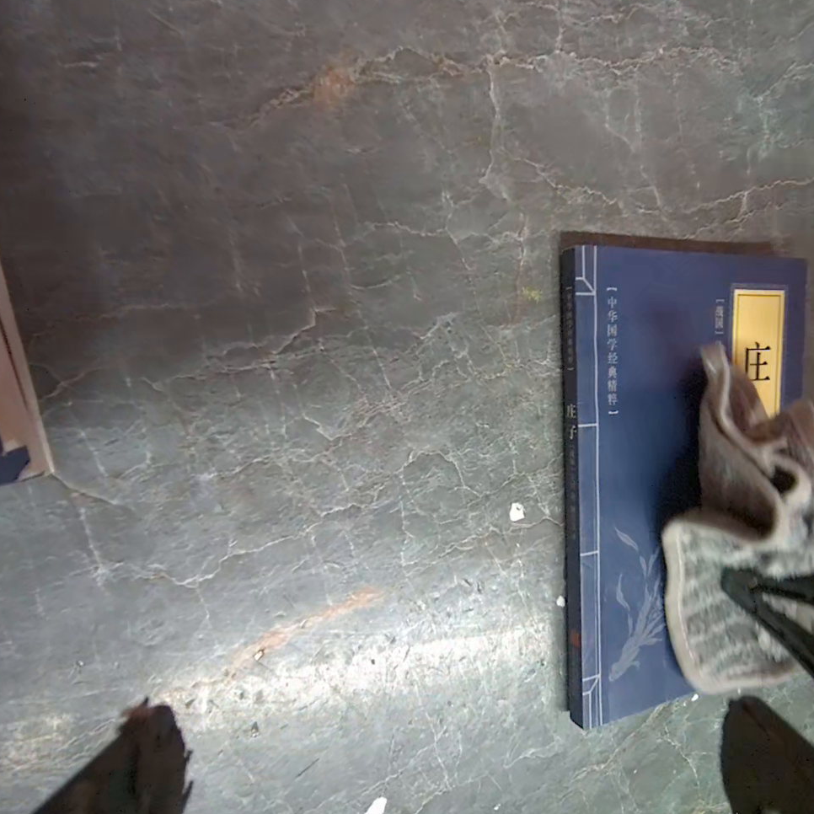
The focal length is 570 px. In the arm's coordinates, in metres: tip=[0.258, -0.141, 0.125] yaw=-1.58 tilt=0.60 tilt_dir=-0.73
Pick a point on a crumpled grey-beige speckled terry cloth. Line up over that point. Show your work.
Crumpled grey-beige speckled terry cloth: pixel (754, 521)
Spot straight below the gripper: (321, 552)
Offset right in the picture: about 0.157 m
Offset up in the picture: about 0.004 m
Picture right, in the arm's axes = (cos(yaw), sin(yaw)) = (cos(-1.58), sin(-1.58)) = (-0.009, -1.000)
Picture up, in the arm's axes = (-sin(yaw), cos(yaw)) = (1.000, -0.009)
Move = offset right * picture right + offset up * picture up = 0.157 * (-0.009, -1.000) + 0.004 * (1.000, -0.009) = (0.003, -0.157) m
Target = tip + move = (0.258, -0.141) + (0.003, -0.157) = (0.261, -0.298) m
Distance to move = sqrt(0.003^2 + (-0.157)^2) = 0.157 m
Lined up before the move (within 0.02 m)? 0.157 >= 0.02, so no
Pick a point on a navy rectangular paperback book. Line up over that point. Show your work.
Navy rectangular paperback book: pixel (627, 521)
Spot straight below the gripper: (321, 552)
Offset right in the picture: about 0.126 m
Offset up in the picture: about 0.000 m
Picture right, in the arm's axes = (cos(yaw), sin(yaw)) = (cos(-1.58), sin(-1.58)) = (-0.009, -1.000)
Picture up, in the arm's axes = (-sin(yaw), cos(yaw)) = (1.000, -0.009)
Move = offset right * picture right + offset up * picture up = 0.126 * (-0.009, -1.000) + 0.000 * (1.000, -0.009) = (-0.001, -0.126) m
Target = tip + move = (0.258, -0.141) + (-0.001, -0.126) = (0.257, -0.267) m
Distance to move = sqrt((-0.001)^2 + (-0.126)^2) = 0.126 m
Lined up before the move (within 0.02 m)? 0.126 >= 0.02, so no
